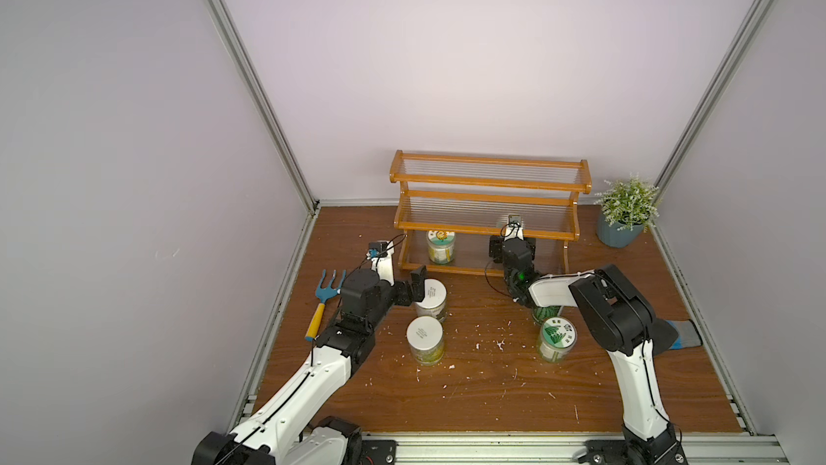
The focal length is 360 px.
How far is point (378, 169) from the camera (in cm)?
87.6
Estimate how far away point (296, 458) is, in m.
0.539
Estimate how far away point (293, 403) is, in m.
0.482
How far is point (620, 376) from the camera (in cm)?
63.1
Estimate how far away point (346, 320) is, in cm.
63.3
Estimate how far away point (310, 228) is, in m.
1.207
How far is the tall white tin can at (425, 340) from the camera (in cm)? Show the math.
Edges: (425, 315), (425, 365)
Physical size ~ 12.0 cm
Size in pixels = 365 - 315 = 50 px
Depth = focal length * physical size / size in pixels = 360 * 12.0 / 50 = 86.4 cm
